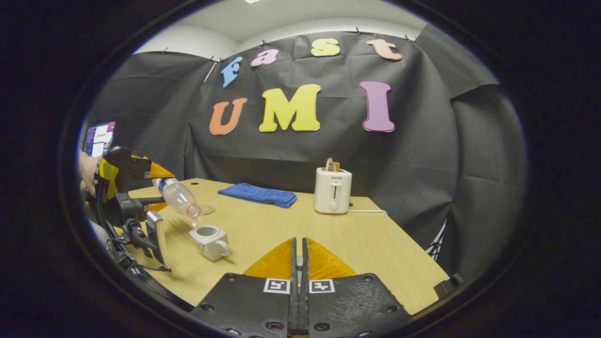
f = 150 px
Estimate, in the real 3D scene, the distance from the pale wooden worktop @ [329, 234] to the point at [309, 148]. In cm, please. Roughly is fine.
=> Around 48 centimetres, point to point.
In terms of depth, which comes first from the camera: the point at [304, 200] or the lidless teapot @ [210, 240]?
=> The lidless teapot @ [210, 240].
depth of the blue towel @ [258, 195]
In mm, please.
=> I'd say 628 millimetres.
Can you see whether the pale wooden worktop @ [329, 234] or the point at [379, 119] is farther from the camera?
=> That would be the point at [379, 119].
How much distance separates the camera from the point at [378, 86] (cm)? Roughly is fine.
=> Maybe 54 centimetres.
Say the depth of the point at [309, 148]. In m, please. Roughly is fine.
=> Looks like 0.72 metres.
